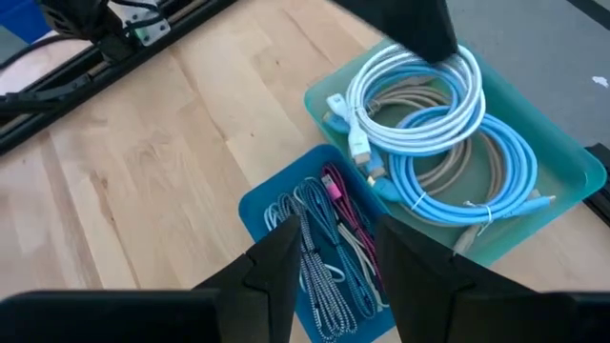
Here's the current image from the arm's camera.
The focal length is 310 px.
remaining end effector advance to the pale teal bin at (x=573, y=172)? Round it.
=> 19 cm
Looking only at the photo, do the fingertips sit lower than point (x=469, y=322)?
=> no
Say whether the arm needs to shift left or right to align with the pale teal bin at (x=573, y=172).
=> right
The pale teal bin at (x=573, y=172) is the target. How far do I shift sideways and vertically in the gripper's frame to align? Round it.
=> 25 cm to the right, 5 cm down
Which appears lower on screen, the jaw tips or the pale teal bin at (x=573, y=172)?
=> the jaw tips
